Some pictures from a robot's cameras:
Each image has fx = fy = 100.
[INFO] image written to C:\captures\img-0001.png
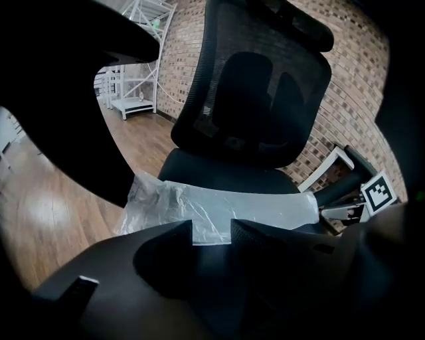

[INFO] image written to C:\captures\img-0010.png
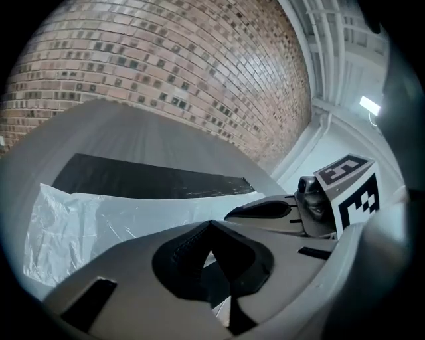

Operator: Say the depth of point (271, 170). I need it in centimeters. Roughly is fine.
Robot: The camera is 232 cm from point (271, 170).
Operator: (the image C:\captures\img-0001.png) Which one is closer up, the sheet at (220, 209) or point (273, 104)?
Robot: Pretty sure it's the sheet at (220, 209).
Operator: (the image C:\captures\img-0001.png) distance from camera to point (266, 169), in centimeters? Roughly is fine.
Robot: That's 35 cm.
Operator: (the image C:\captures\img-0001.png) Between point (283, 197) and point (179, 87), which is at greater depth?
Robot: Farther: point (179, 87)
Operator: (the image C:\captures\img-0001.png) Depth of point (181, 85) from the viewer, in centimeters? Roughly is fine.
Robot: Maybe 104 cm.
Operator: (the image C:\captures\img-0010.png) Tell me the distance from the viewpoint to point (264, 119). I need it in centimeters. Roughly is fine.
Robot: Estimated at 104 cm.
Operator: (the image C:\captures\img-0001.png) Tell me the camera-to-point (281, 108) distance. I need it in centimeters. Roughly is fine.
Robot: Somewhere near 23 cm.
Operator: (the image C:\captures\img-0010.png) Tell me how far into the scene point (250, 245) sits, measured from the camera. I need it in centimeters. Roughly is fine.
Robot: 5 cm from the camera.
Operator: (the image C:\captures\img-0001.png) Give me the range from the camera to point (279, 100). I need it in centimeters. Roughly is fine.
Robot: Roughly 22 cm.
